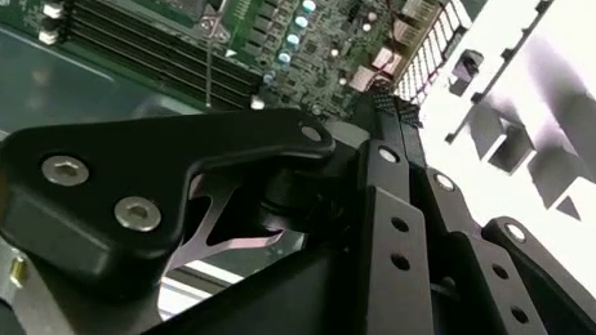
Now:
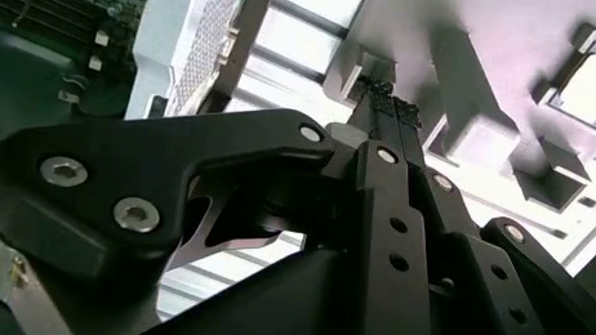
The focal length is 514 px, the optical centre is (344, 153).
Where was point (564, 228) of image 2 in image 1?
out of view
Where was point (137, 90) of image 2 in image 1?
hidden
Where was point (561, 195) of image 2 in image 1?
out of view
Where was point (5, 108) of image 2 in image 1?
hidden
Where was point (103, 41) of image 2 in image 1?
[259, 106]
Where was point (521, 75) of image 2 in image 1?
out of view
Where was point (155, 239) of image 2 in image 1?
on the gripper
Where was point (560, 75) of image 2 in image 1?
out of view
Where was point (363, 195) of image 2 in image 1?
on the gripper
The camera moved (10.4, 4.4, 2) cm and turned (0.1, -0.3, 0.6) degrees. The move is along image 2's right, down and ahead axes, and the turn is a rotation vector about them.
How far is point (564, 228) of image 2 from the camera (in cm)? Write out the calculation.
In image 1: out of view, so can't triangulate
Depth by eye ≈ 45.3 cm
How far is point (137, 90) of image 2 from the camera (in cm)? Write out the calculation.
In image 1: hidden, so can't triangulate
Depth by eye ≈ 23.0 cm
